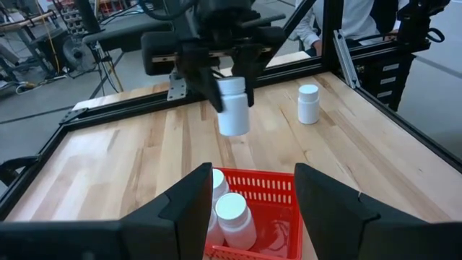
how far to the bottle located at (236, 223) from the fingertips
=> 0.186m away.
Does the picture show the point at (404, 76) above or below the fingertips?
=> The point at (404, 76) appears above the fingertips in the picture.
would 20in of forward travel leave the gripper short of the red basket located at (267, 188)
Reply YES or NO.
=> NO
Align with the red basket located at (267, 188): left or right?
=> Right, that's it.
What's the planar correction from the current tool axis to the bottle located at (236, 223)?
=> Go 0.007m to the left and 0.138m down.
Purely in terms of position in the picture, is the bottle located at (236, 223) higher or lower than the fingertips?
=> In the picture, the bottle located at (236, 223) appears lower than the fingertips.
